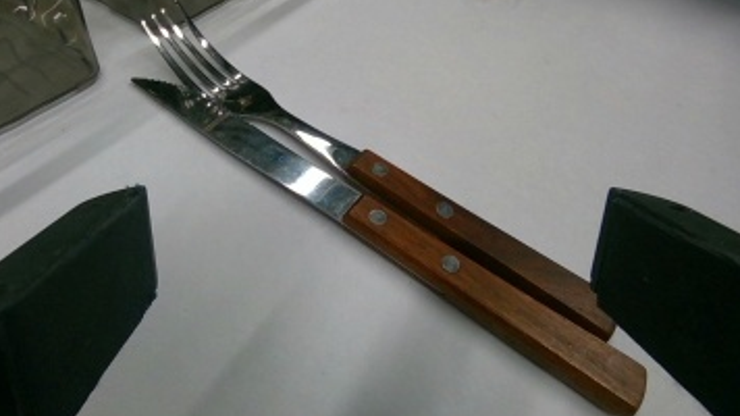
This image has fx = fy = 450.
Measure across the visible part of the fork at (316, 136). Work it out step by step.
Real span ≈ 21.6 cm
Opposite edges: (147, 21), (609, 336)
Span in pixels = √((609 − 147)² + (336 − 21)²) = 559 px
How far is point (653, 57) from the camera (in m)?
0.260
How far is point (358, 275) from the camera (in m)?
0.147
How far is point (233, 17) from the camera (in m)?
0.227
